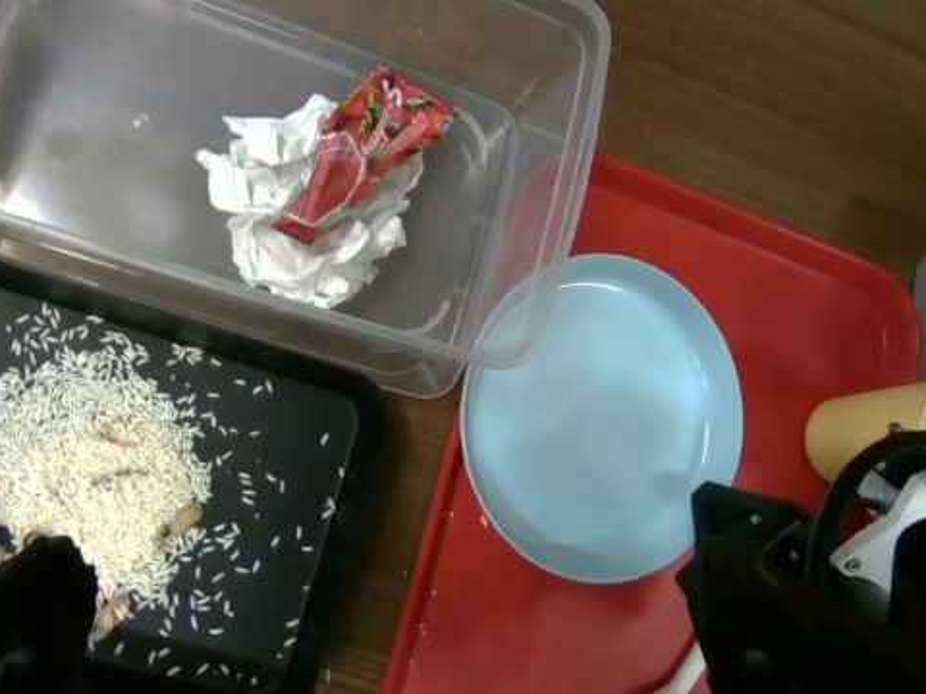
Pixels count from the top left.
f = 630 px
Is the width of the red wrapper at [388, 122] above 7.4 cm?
nope
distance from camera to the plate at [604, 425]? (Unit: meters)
0.378 m
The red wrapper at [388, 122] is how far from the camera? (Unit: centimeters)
35.2 cm
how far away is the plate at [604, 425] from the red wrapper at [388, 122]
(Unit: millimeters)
219 mm
